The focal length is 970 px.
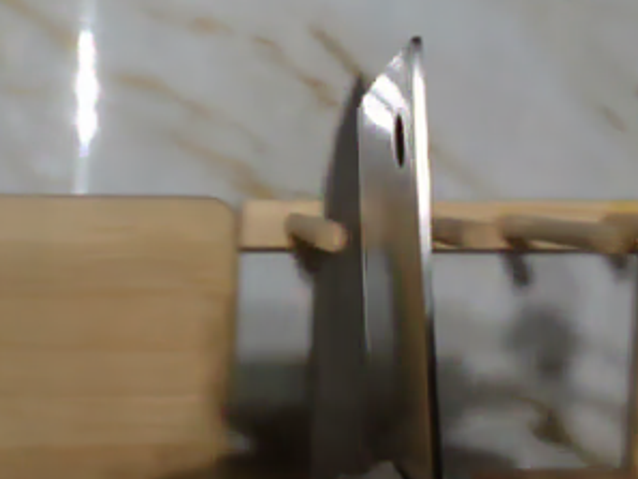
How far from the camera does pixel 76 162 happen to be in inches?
15.08

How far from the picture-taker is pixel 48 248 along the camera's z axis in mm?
364

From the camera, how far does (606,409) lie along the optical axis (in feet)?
1.39

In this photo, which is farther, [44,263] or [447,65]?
[447,65]

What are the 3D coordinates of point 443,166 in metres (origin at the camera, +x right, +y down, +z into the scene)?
(0.051, -0.030, 0.409)

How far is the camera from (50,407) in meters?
0.37

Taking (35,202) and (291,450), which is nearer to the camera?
(35,202)

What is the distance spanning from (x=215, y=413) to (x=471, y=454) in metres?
0.11

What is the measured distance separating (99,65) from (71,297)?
0.307 ft

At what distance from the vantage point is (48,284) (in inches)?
14.35

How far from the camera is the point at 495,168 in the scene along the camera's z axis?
41.2 centimetres

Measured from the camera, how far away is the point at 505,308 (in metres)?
0.41

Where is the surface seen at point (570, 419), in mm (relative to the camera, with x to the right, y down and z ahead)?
(106, 77, 420)

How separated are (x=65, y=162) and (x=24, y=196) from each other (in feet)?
0.09

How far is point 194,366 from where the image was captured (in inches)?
14.78

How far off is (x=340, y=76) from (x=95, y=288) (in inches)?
5.17

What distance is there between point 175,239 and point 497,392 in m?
0.15

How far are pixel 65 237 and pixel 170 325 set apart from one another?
0.173 ft

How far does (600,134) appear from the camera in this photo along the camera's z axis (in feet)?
1.38

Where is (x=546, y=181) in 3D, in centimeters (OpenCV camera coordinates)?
(9.4, -2.4, 41.6)

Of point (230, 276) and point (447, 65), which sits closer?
point (230, 276)
